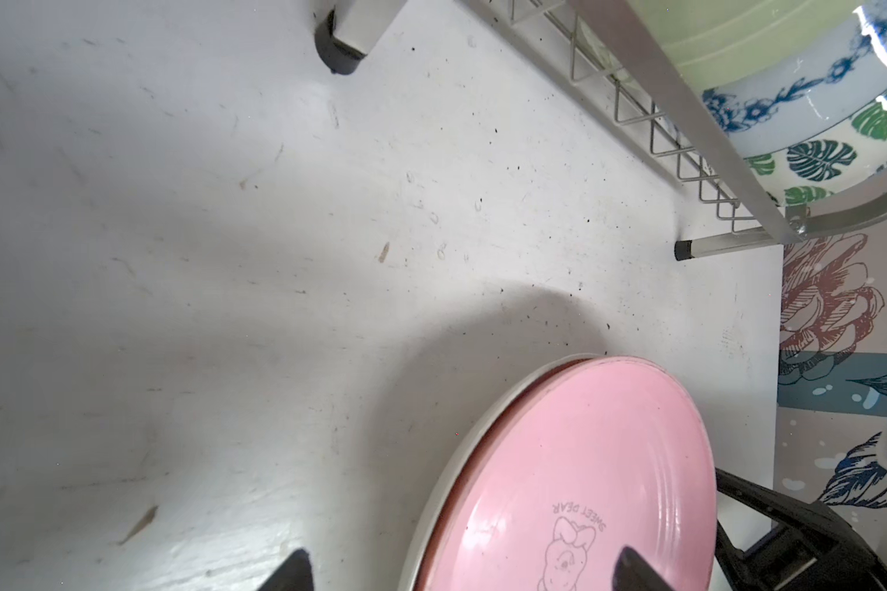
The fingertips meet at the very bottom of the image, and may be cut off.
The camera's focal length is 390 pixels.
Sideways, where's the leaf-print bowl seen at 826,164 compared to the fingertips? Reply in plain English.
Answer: I'd say 17.9 cm right.
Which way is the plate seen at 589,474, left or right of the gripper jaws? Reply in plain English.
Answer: Right, no doubt.
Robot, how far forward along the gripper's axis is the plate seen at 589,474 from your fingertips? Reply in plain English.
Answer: About 8.9 cm, forward only.
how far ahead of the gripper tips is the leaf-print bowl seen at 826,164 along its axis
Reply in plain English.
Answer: Approx. 14.1 cm.
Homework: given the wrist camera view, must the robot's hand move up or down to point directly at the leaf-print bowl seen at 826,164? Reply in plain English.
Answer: Up, in its own frame.
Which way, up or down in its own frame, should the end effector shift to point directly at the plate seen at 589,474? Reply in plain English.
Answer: Go down.
